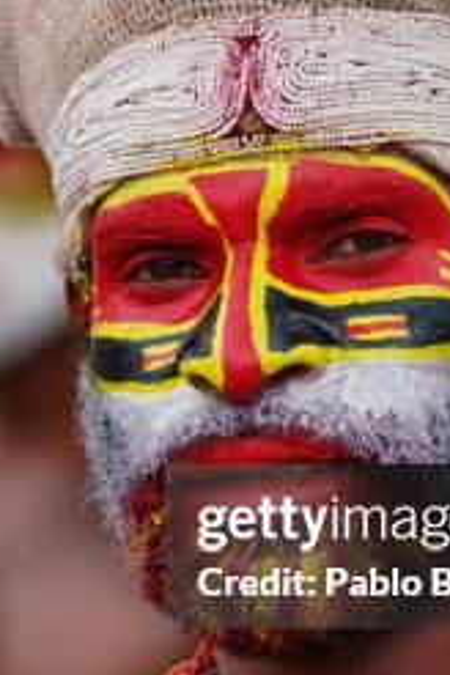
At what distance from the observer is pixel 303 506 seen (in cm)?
300

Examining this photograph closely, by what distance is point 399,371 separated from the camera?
3.03 meters

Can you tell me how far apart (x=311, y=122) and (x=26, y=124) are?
61 cm

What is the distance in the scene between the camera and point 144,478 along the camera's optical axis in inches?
123

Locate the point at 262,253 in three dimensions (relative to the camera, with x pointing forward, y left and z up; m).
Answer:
(3.06, -0.04, 0.09)

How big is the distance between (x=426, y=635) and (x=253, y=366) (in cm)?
37

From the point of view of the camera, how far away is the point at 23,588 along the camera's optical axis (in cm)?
716

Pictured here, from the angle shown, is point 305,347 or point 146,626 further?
point 146,626

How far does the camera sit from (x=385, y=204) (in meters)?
3.07

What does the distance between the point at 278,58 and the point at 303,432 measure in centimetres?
41

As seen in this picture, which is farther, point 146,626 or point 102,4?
point 146,626

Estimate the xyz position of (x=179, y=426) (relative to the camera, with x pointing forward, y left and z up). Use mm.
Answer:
(3058, 48, -94)

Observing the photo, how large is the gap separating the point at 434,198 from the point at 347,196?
0.10 m

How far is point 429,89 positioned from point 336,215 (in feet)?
0.56

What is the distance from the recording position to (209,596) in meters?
3.05

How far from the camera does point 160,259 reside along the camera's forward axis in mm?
3160

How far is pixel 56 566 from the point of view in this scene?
7.18 m

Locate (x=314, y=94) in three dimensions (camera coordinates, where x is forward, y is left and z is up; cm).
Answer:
(308, -9, 26)

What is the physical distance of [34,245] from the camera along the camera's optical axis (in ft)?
26.4

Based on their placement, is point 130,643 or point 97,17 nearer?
point 97,17

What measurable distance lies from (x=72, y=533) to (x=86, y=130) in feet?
13.5
